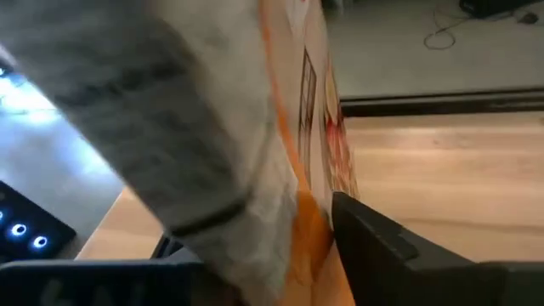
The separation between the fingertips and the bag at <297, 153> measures 38 mm.
